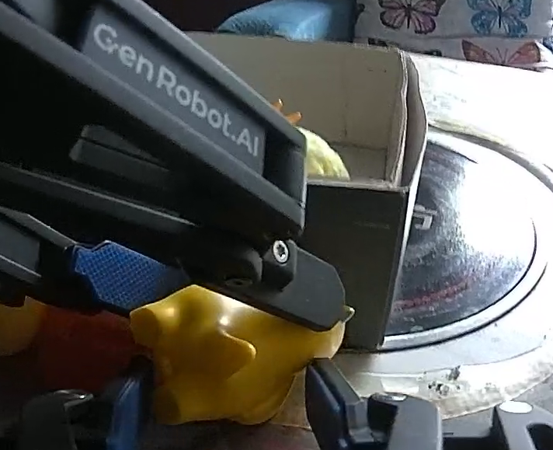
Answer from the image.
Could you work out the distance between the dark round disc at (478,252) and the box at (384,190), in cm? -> around 11.7 cm
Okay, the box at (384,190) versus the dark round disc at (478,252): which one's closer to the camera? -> the box
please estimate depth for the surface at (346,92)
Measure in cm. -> around 35.5 cm
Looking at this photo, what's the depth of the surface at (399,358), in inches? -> around 8.4 in
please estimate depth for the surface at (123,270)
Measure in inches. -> around 6.2 in
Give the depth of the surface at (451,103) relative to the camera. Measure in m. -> around 0.463 m
